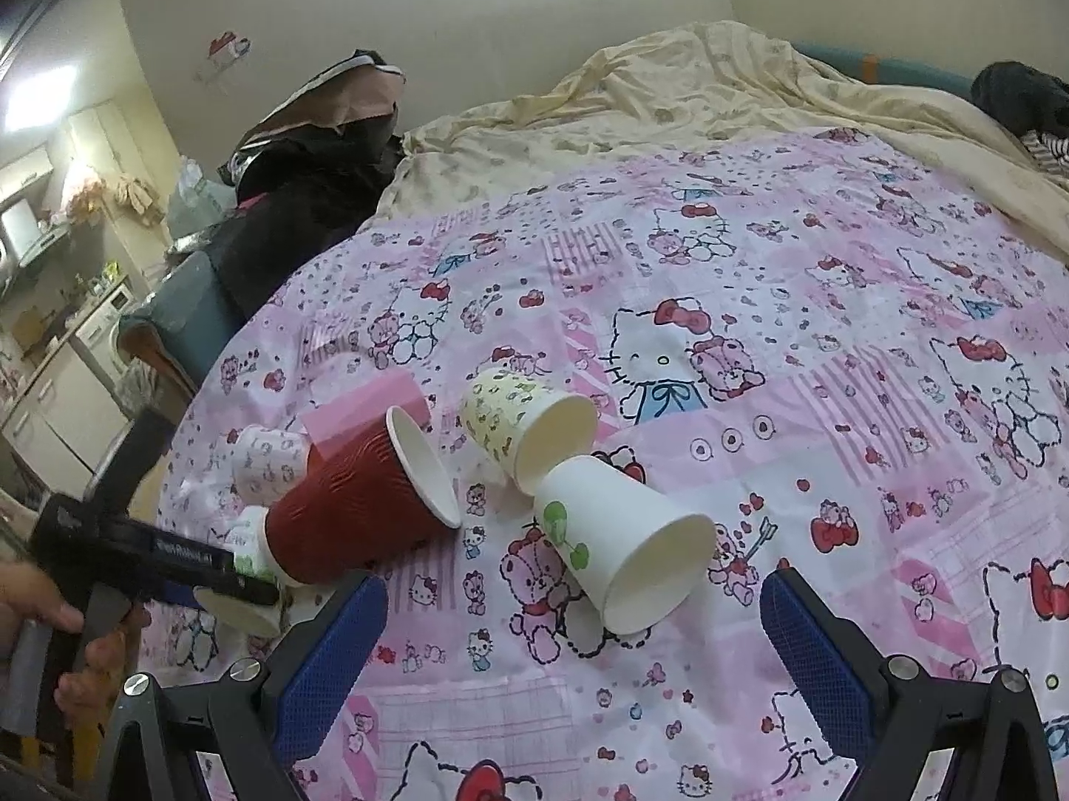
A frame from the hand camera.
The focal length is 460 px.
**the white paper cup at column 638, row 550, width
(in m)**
About 0.058 m

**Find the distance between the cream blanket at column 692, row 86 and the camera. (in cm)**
About 94.7 cm

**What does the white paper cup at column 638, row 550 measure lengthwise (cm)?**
About 9.4 cm

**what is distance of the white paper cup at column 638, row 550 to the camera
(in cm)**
About 18.4 cm

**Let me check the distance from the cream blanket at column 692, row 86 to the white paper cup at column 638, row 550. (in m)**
About 1.322 m

